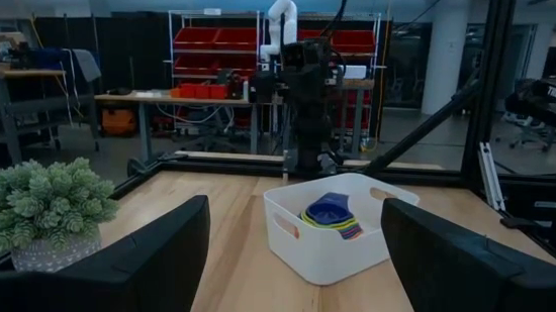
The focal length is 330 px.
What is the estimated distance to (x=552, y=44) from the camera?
4581 mm

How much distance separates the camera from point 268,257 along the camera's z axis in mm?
455

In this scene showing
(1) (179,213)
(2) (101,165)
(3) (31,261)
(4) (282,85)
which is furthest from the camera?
(2) (101,165)

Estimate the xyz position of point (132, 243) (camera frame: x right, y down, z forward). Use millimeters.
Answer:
(-31, 19, 70)

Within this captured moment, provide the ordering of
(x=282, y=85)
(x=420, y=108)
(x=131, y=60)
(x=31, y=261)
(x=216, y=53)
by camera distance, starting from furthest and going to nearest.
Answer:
1. (x=420, y=108)
2. (x=131, y=60)
3. (x=216, y=53)
4. (x=282, y=85)
5. (x=31, y=261)

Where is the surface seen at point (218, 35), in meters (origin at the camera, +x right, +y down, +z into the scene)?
(-0.686, -1.392, 3.780)

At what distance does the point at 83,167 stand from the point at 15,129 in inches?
148.25

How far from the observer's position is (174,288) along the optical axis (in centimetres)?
7.5

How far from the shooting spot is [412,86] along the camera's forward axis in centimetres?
471.0

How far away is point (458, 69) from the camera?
4.596 m

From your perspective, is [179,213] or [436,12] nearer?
[179,213]

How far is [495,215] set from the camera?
61.5 cm

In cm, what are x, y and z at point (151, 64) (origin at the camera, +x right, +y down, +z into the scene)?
(-167.4, -121.3, 428.9)

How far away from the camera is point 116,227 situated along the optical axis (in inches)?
20.53

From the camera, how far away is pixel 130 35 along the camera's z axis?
13.940ft

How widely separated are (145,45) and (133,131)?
120.9 cm

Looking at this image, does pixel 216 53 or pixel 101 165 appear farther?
pixel 216 53

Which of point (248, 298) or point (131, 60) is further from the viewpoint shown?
point (131, 60)

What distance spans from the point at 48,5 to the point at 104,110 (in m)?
1.630

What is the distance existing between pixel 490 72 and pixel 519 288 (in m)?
0.770

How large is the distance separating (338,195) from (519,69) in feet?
18.221

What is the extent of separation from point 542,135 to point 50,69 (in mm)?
6471

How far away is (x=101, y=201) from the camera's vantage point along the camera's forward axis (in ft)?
1.302
